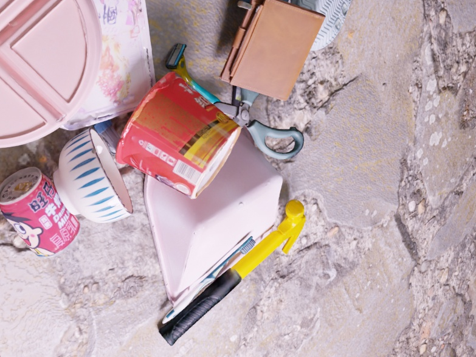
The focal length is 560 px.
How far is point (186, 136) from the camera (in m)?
0.64
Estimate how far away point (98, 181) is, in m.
0.64
